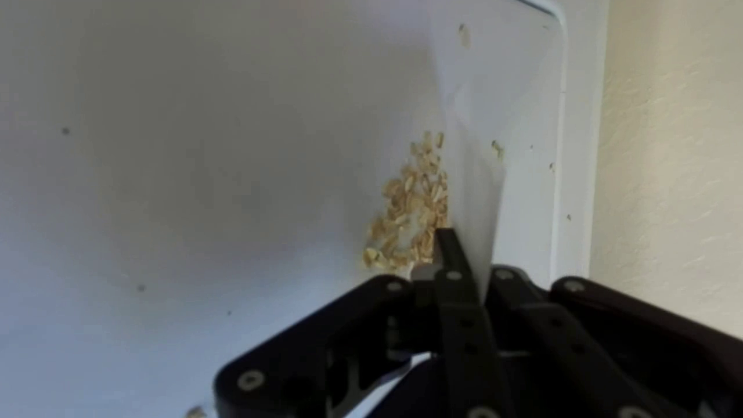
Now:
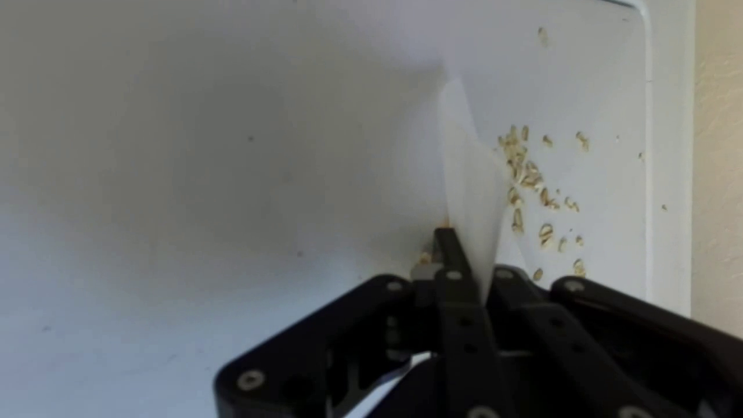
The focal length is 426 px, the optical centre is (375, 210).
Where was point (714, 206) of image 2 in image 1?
[611, 215]
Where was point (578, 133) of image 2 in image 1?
[494, 142]
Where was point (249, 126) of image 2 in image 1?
[67, 116]
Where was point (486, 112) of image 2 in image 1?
[399, 115]
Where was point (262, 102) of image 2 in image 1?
[90, 84]
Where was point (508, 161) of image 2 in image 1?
[422, 171]
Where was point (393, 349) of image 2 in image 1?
on the gripper
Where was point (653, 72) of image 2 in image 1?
[567, 84]
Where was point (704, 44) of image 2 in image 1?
[611, 60]
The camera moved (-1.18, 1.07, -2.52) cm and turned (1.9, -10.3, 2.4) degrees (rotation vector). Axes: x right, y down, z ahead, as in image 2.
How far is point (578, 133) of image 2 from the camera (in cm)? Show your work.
Match in image 1: (494, 142)
Lens distortion: small
With the camera's turn undone = (494, 142) rotated by (-1.9, 10.3, -2.4) degrees = (578, 145)
Shift in y = 145 - 133 = 12 px
Pixels from centre = 145 - 210 = -65 px
Depth = (focal length * move down - pixels from centre * move ahead) / shift = (426 * 1.07 - (-65) * (-2.52)) / 12 = (455.82 - 163.8) / 12 = 292.02 / 12 = 24.3 cm
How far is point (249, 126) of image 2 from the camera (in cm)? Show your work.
Match in image 1: (67, 116)
Lens distortion: small
With the camera's turn undone = (67, 116) rotated by (-1.9, 10.3, -2.4) degrees = (170, 150)
Shift in x = 170 - 249 = -79 px
Pixels from centre = 170 - 375 = -205 px
Depth = (focal length * move right - pixels from centre * move ahead) / shift = (426 * (-1.18) - (-205) * (-2.52)) / (-79) = (-502.68 - 516.6) / (-79) = -1019.28 / (-79) = 12.9 cm
